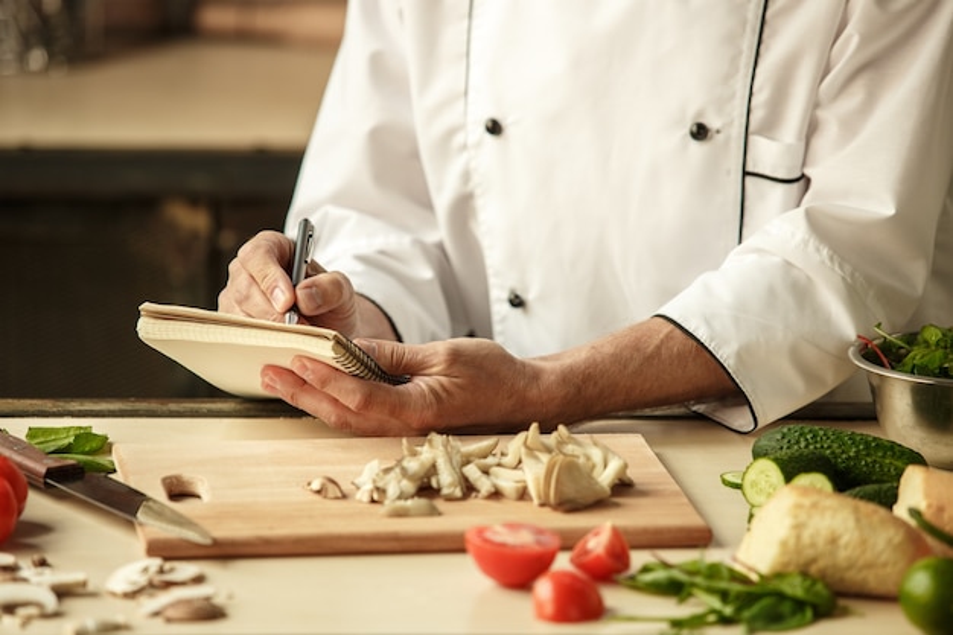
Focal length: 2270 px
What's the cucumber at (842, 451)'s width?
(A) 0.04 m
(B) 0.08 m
A
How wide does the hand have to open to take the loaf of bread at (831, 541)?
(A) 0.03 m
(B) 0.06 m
B
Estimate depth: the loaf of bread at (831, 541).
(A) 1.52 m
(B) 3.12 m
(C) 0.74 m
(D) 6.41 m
A
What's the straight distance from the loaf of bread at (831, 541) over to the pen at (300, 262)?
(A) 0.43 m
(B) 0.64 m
B
